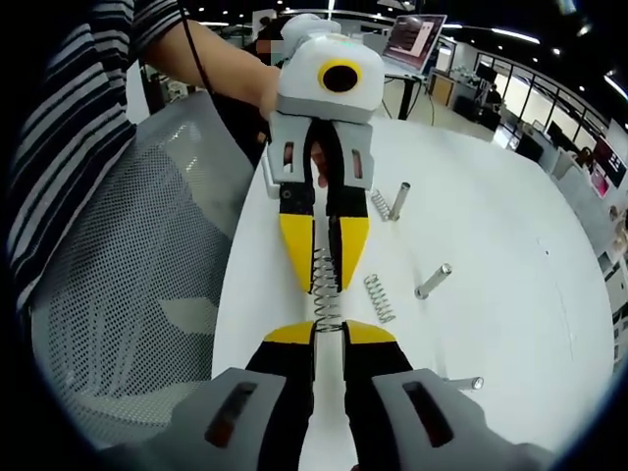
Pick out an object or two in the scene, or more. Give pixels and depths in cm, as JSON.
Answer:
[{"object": "loose spring", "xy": [375, 297], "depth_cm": 20.6}]

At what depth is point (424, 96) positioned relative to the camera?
3926mm

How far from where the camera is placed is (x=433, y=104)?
3.661m

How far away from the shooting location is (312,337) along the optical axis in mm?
96

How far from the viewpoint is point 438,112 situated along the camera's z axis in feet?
10.902

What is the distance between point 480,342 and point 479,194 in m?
0.302

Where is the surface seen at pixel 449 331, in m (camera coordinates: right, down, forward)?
(0.140, 0.106, 0.178)

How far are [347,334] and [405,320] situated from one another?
124mm

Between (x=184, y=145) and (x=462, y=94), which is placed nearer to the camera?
(x=184, y=145)

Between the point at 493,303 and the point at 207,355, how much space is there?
0.365 m

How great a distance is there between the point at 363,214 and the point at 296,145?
0.067m

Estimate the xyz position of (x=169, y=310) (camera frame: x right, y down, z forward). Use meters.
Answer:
(-0.166, 0.083, 0.170)

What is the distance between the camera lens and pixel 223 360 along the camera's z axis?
15.7cm

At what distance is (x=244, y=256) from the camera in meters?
0.234

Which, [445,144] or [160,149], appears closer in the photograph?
[160,149]

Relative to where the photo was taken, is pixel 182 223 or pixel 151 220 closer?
pixel 151 220

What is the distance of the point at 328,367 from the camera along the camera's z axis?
0.529ft

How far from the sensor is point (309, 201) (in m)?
0.132
